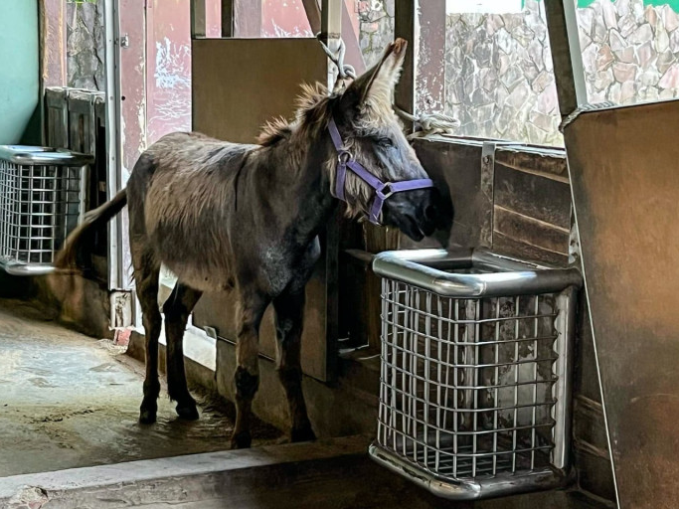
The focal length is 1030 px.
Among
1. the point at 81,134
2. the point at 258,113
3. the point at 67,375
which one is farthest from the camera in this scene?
the point at 81,134

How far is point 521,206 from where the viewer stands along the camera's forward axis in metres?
2.95

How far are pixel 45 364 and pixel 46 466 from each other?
1.81 m

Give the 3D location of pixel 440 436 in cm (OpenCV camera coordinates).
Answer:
(29, 51, 291)

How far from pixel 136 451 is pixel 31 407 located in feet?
3.03

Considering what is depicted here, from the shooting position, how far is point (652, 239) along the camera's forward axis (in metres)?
1.56

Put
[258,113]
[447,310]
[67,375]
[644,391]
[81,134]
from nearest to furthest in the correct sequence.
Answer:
[644,391]
[447,310]
[258,113]
[67,375]
[81,134]

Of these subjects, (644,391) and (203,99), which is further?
(203,99)

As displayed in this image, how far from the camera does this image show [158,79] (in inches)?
251

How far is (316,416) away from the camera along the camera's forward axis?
4144 millimetres

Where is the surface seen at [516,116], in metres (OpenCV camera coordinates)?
(0.77, -0.60, 4.51)

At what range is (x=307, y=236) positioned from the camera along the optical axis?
3637 mm

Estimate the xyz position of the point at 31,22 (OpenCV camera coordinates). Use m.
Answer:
(-2.20, -1.66, 7.33)

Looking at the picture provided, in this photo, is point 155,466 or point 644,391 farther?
point 155,466

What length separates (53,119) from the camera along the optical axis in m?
7.29

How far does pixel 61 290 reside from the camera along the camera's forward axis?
23.2 ft

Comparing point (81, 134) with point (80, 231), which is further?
point (81, 134)

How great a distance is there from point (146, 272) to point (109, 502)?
167cm

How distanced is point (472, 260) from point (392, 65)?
26.1 inches

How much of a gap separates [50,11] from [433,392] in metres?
5.16

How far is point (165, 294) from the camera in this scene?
574 cm

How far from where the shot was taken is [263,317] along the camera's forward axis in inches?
176

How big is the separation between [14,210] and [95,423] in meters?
2.55
